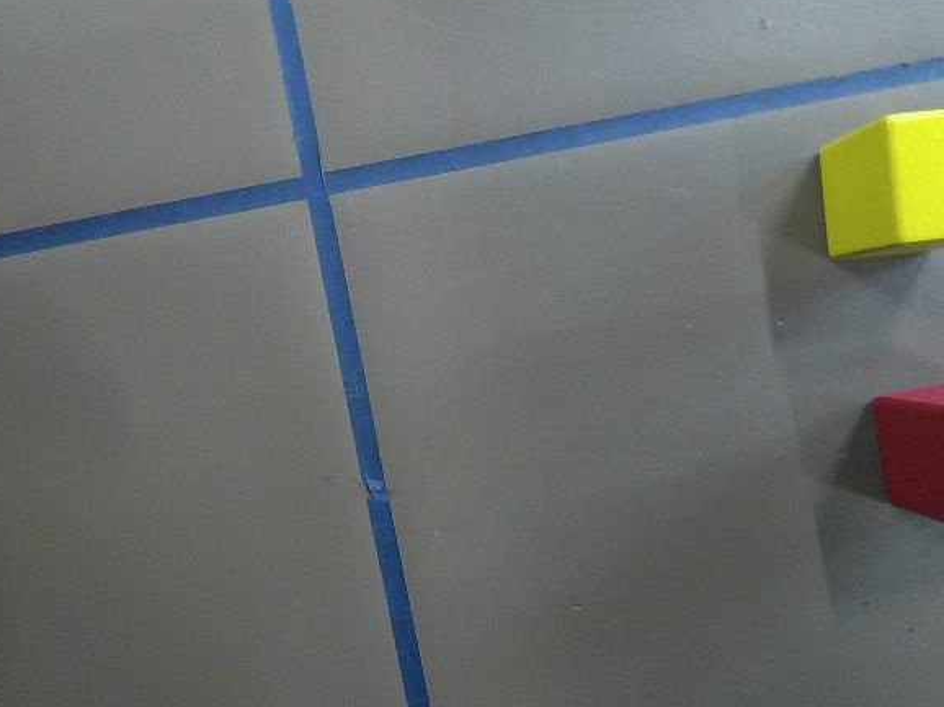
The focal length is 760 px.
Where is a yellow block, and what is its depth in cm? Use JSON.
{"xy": [881, 172], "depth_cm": 29.2}
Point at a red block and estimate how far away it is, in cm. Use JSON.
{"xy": [908, 417], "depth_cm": 31.4}
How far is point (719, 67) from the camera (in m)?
0.33
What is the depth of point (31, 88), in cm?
32.5
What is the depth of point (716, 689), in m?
0.34
